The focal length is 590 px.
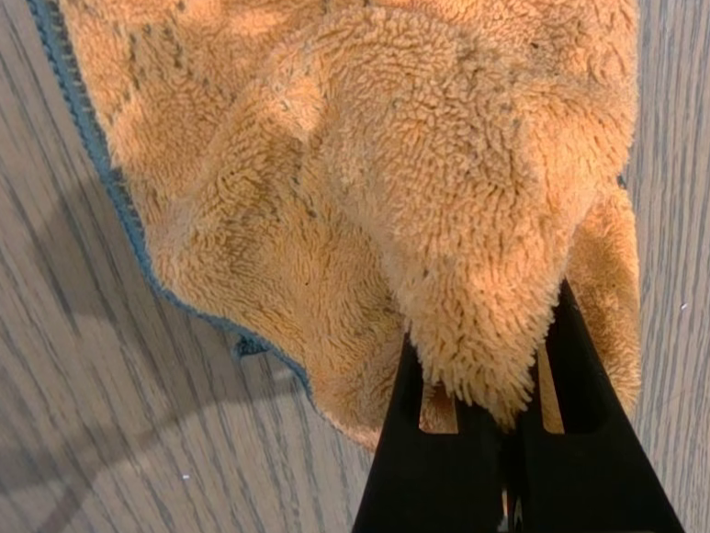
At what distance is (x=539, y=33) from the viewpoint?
0.12 meters

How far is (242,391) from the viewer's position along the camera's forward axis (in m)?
0.18

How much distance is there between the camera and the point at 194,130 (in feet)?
0.44

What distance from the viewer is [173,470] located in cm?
18.6

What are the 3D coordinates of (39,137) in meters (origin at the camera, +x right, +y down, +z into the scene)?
(-0.068, -0.028, 0.139)

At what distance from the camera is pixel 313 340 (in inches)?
5.41

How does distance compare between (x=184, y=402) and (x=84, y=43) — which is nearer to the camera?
(x=84, y=43)

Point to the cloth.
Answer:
(363,138)

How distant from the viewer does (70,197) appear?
0.476 ft

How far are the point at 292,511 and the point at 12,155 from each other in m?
0.13

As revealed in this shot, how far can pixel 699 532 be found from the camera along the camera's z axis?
0.25 meters

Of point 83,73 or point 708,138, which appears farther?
point 708,138

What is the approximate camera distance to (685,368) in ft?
0.67

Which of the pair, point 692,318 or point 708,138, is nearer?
point 708,138

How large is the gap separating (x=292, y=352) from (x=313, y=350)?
0.038 ft

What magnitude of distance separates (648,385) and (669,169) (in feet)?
0.28

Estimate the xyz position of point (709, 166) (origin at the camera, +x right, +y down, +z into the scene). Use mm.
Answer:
(109, -31, 168)
